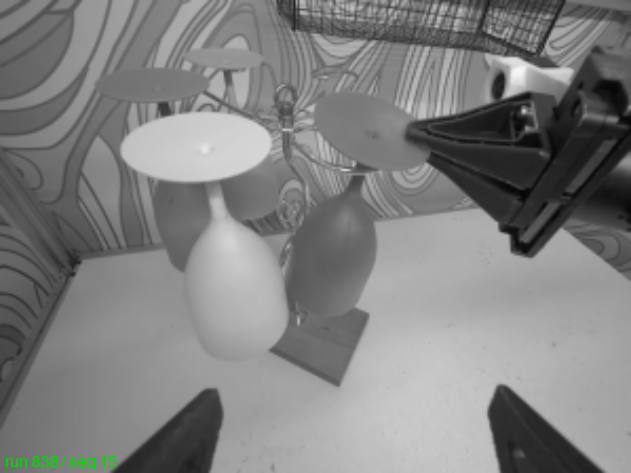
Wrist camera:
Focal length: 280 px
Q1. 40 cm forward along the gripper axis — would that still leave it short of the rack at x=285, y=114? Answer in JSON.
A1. {"answer": false}

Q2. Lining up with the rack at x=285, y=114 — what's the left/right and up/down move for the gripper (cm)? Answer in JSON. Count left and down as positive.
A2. {"left_cm": 5.6, "down_cm": -7.4}

